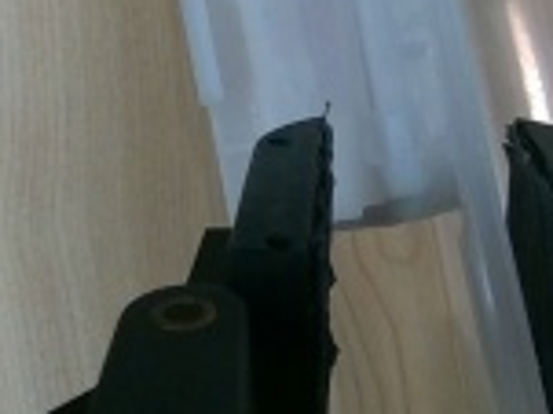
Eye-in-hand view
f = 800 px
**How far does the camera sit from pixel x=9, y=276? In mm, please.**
190 mm

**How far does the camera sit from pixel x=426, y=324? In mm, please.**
180 mm

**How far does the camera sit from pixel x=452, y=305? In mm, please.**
180 mm

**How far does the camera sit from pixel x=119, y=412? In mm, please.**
63 mm

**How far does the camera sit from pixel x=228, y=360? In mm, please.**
68 mm

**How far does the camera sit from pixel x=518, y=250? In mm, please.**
93 mm

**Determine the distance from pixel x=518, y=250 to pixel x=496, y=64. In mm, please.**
94 mm

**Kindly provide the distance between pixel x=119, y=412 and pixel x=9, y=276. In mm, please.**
136 mm

